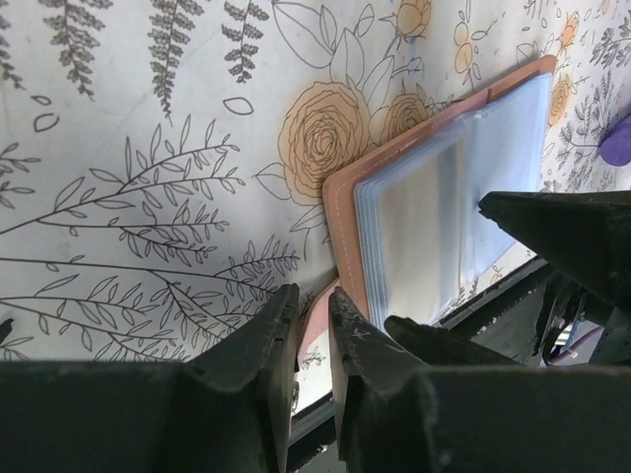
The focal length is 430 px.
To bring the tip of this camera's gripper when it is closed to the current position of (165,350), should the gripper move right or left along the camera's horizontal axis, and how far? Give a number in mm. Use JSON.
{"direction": "left", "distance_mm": 43}

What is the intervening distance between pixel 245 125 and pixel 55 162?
0.05 metres

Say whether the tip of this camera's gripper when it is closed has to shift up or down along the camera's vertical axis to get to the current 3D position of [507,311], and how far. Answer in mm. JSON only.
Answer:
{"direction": "down", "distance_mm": 36}

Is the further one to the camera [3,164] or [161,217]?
[161,217]

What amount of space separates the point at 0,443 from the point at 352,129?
13.2 centimetres

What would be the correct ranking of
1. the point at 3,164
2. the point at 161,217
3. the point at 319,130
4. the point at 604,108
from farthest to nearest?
the point at 604,108 > the point at 319,130 > the point at 161,217 > the point at 3,164

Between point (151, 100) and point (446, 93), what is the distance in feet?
0.40

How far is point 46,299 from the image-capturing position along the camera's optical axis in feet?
0.32

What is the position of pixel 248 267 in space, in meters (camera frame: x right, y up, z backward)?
(-0.021, -0.010, -0.135)

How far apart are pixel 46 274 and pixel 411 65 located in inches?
5.26

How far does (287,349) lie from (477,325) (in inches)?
8.55

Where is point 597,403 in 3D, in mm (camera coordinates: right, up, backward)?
(22, -13, -32)

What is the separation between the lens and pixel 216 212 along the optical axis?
0.397ft

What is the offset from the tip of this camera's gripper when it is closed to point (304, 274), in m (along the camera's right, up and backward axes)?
(-0.003, 0.007, -0.005)

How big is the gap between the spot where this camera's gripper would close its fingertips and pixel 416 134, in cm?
7.5

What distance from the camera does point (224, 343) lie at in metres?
0.09

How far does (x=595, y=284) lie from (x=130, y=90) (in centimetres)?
20.4

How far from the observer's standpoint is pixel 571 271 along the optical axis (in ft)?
0.65

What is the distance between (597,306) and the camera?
1.311ft

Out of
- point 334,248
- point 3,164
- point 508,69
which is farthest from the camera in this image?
point 508,69

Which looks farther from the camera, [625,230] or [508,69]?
[508,69]

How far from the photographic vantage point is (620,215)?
16.5 centimetres

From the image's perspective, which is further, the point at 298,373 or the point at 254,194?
the point at 298,373

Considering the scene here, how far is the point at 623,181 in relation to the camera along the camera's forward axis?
426 millimetres

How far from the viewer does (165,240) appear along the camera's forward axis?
0.11 m

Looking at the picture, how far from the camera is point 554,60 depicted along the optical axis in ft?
0.75

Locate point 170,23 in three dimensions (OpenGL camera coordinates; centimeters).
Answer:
(-3.3, 4.8, -9.6)
